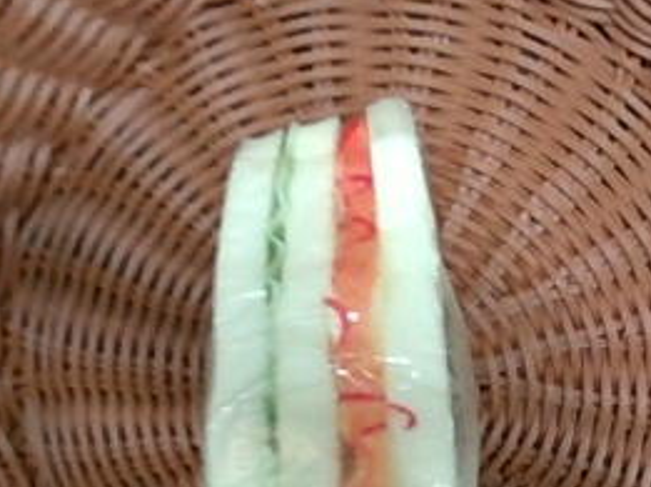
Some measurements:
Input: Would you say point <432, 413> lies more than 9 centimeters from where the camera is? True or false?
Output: True.
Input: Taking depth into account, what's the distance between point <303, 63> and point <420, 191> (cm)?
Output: Around 6.5 centimeters.
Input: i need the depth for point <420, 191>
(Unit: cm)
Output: 21.5 centimeters.
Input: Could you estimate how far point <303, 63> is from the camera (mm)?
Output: That's 263 millimeters.
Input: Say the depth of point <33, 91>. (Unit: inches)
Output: The camera is 10.3 inches from point <33, 91>.
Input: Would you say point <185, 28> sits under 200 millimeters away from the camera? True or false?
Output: False.
